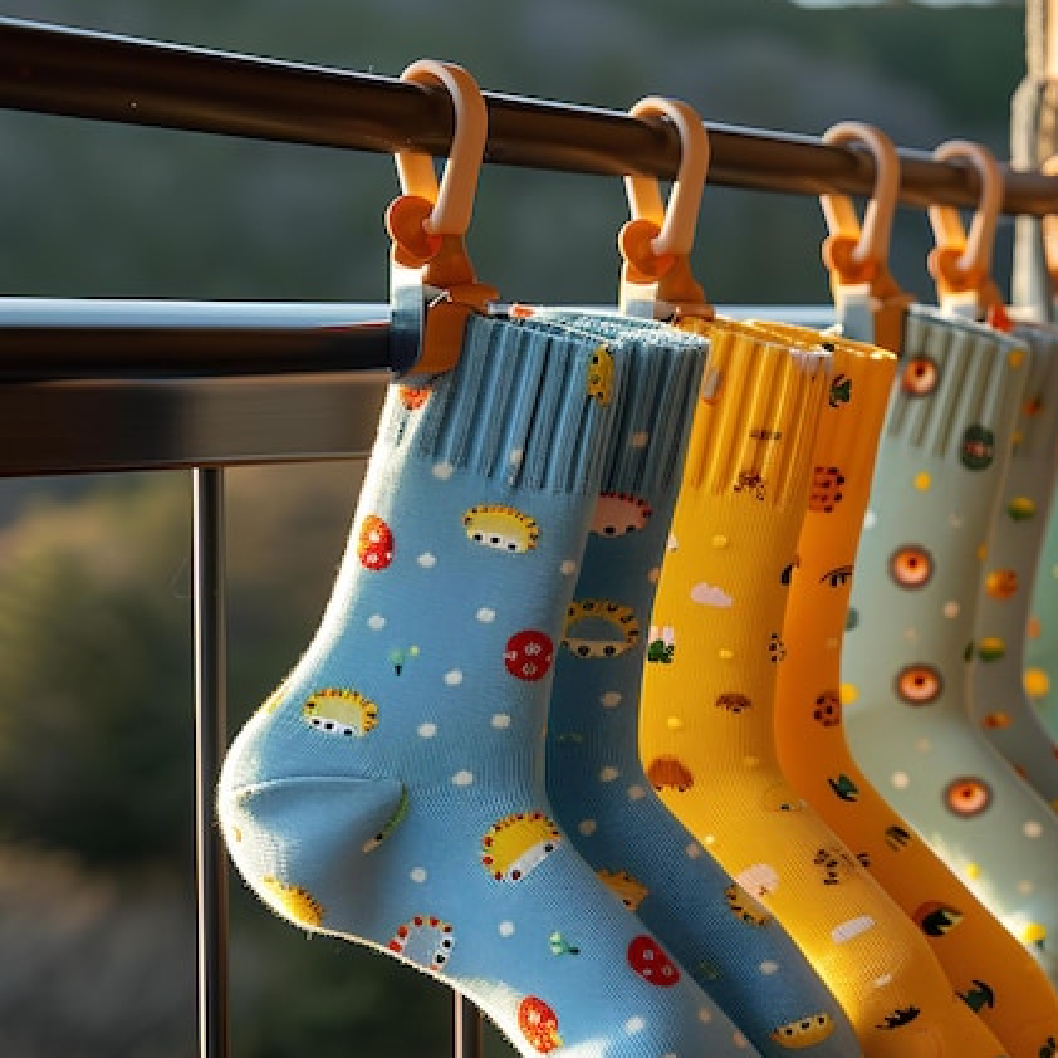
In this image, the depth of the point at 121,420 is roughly 58 centimeters.
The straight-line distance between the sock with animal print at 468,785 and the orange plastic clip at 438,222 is 11 centimeters.
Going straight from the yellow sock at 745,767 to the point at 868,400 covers 8 centimeters.
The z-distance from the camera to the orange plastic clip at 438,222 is 61 centimeters.
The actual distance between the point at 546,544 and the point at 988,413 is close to 15 centimeters.
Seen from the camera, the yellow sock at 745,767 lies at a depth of 67 centimeters.
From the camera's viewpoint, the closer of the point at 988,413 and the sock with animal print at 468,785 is the sock with animal print at 468,785.
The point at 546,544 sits 62 centimeters from the camera.
